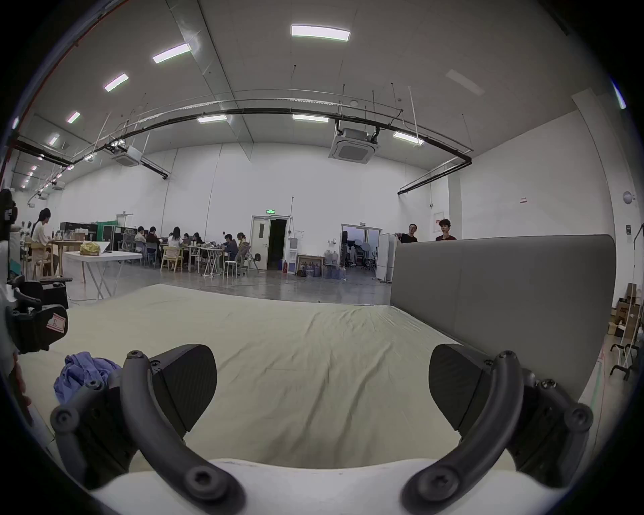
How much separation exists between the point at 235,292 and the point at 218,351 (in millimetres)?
3157

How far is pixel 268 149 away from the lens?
22.913ft

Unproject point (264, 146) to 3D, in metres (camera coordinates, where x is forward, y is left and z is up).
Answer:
(6.950, 2.402, 4.705)

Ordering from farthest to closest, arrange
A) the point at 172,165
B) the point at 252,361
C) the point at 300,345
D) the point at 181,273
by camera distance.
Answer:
the point at 172,165 > the point at 181,273 > the point at 300,345 > the point at 252,361

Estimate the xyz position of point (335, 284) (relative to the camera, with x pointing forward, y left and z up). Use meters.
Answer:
(5.672, -0.405, -0.800)

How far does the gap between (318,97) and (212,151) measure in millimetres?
5326

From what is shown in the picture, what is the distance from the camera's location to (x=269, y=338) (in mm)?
719

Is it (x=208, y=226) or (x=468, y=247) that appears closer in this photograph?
(x=468, y=247)

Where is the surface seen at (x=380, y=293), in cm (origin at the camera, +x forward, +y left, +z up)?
(491.7, -158.0, -96.1)

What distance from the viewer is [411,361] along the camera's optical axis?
58.6 centimetres

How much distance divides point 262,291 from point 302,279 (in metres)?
2.268

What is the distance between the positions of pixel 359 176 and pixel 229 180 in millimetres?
5432

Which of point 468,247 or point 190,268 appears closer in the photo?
point 468,247

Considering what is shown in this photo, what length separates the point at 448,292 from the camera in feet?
2.712

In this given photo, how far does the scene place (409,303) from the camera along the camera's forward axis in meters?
1.197

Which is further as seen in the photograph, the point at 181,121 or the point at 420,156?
the point at 420,156

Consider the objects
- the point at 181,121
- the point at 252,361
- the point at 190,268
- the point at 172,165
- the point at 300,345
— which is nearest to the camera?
the point at 252,361

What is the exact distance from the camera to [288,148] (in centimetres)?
708.4

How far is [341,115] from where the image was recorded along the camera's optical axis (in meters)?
3.156

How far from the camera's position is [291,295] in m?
3.928

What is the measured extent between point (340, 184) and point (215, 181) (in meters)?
5.265

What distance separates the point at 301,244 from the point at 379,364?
22.727 ft

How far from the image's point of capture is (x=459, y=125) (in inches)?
154.16
